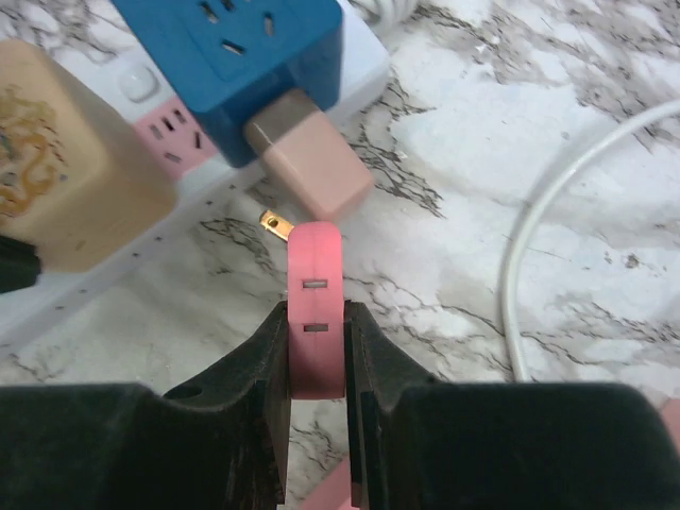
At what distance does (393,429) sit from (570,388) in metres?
0.02

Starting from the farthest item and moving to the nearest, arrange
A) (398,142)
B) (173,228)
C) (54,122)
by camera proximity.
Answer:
(398,142) > (173,228) > (54,122)

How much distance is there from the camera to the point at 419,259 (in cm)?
21.3

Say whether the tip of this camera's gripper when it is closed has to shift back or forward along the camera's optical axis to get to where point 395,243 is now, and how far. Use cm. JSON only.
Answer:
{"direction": "forward", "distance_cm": 6.4}

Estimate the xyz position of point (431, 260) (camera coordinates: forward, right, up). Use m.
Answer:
(0.213, 0.045, -0.001)

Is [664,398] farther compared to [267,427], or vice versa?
[664,398]

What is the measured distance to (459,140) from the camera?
220 mm

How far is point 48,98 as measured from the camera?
126mm

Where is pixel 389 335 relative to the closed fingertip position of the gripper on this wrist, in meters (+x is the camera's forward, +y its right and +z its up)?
(0.060, 0.029, -0.019)

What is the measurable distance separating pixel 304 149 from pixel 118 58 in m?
0.12

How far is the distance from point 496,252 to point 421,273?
41 millimetres

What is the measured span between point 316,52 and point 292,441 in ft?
0.56

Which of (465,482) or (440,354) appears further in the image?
(440,354)

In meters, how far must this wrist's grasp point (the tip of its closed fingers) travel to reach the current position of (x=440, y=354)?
0.09

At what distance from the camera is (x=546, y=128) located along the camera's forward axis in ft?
0.73

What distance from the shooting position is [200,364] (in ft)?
0.67

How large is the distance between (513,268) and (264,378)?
163 millimetres

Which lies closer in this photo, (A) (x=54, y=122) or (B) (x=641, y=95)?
(A) (x=54, y=122)

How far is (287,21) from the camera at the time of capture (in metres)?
0.13

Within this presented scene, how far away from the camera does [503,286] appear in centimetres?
21.2

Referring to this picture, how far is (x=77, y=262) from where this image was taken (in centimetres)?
15.4

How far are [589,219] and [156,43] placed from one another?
0.21m

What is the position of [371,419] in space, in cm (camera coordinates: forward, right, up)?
(7.2, 0.5, -2.8)

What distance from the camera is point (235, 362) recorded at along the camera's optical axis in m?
0.09

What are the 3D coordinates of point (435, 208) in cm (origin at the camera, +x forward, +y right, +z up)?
(21.6, 4.7, 2.5)

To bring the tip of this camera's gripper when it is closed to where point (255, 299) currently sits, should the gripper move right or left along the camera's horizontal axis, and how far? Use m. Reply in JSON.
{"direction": "left", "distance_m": 0.038}

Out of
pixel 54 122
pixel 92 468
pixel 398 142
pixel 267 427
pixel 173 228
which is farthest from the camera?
pixel 398 142
